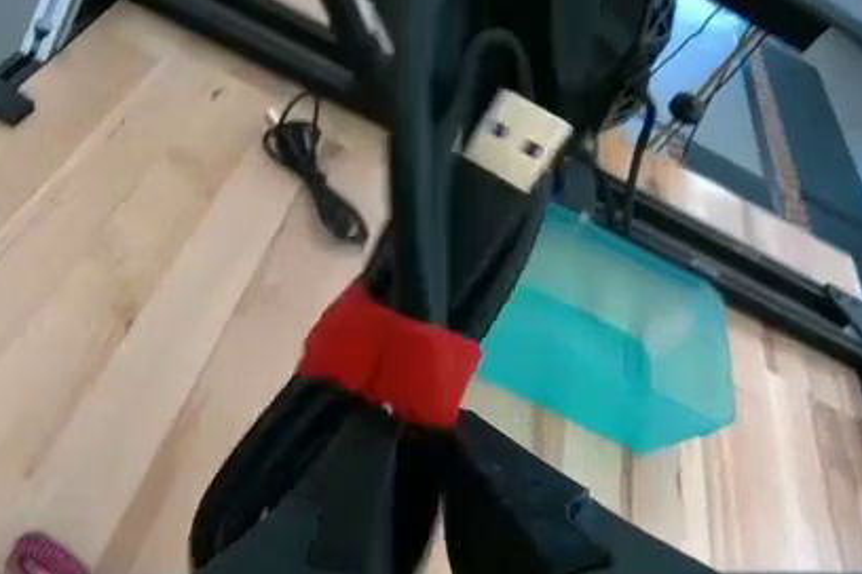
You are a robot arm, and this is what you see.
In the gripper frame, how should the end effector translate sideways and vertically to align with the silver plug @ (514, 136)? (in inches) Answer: right 0.5 in, then up 1.8 in
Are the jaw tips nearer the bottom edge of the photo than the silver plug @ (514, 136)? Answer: yes
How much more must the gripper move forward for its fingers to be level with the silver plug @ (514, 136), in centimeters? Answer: about 1.0 cm
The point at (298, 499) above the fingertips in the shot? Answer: no
